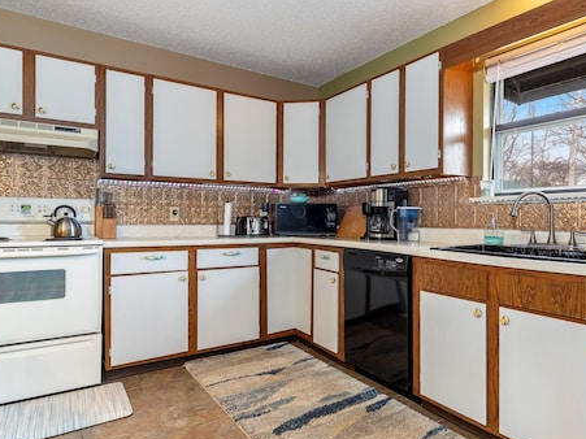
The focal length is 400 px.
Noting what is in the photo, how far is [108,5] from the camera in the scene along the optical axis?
9.24 ft

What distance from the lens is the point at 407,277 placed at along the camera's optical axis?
2237 mm

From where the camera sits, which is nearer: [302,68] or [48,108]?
[48,108]

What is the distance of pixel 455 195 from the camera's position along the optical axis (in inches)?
107

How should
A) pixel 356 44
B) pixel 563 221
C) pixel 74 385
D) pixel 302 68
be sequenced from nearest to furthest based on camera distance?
pixel 563 221, pixel 74 385, pixel 356 44, pixel 302 68

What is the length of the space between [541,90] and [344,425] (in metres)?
2.29

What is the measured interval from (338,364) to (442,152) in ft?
5.39

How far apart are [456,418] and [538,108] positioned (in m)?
1.90

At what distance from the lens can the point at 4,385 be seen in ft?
8.03

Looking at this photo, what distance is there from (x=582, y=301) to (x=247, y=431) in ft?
5.37

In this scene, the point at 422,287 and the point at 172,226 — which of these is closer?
the point at 422,287

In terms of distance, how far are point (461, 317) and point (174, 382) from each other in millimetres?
1853

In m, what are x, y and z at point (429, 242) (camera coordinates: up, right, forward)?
(-0.17, 1.01, 2.87)

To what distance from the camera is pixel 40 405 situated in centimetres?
243

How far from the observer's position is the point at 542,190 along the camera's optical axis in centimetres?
230

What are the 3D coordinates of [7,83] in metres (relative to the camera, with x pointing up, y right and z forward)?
(0.87, -1.80, 2.75)

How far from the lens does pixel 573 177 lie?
7.10ft

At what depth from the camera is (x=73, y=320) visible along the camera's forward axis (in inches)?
104

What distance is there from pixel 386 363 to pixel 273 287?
3.94 ft

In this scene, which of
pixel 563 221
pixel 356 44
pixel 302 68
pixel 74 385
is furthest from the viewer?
pixel 302 68

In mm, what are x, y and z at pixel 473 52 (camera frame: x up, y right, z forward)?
(1033, 1121, 2364)

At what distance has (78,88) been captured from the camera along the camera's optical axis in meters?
2.94

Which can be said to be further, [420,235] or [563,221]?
[420,235]
